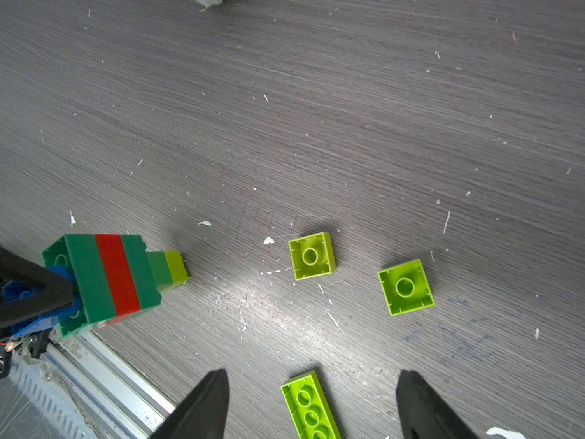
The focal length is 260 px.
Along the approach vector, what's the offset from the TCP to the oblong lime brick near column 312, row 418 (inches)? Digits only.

2.9

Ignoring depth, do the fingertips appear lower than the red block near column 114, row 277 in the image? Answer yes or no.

Yes

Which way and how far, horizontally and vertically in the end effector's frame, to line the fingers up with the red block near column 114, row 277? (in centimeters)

left: 16.1, then down: 3.2

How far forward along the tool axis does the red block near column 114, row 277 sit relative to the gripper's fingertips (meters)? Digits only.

0.106

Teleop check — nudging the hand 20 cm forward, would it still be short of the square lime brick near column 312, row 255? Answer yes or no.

No

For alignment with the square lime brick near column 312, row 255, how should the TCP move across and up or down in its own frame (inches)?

left: 0.3, then down: 1.0

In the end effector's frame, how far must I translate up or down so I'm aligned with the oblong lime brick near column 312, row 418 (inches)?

down: 5.7

